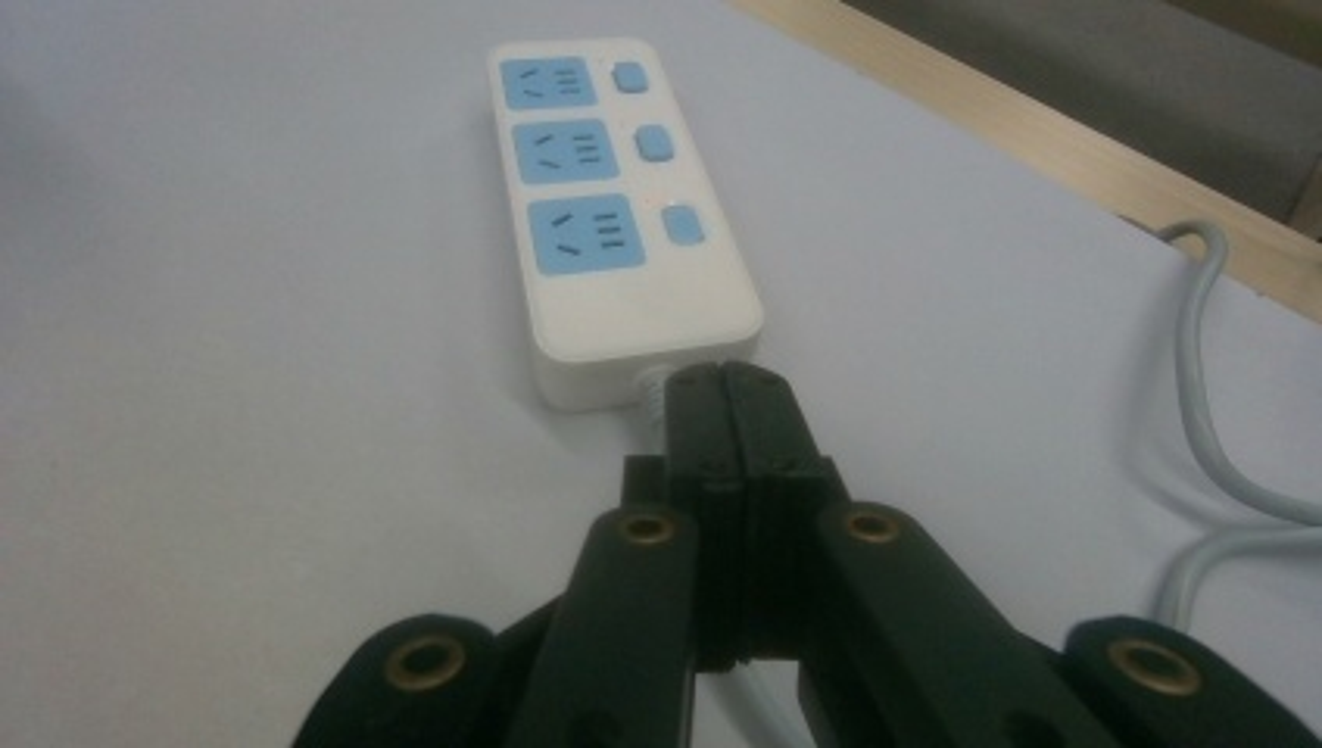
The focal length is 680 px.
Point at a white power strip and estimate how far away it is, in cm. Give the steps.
Position in the image: (625, 219)
Edge pixels: (516, 231), (716, 200)
Apparent size = sqrt((716 - 516)**2 + (231 - 200)**2) = 202 px
True size ~ 7.0 cm
Distance from the camera = focal length * true size / apparent size = 680 * 7.0 / 202 = 23.6 cm
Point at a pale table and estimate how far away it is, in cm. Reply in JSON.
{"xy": [235, 469], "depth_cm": 19.6}
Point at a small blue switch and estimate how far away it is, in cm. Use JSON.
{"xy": [656, 148], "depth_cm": 24.7}
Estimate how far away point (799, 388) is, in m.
0.231
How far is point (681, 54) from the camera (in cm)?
33.9
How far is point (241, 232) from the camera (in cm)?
24.6
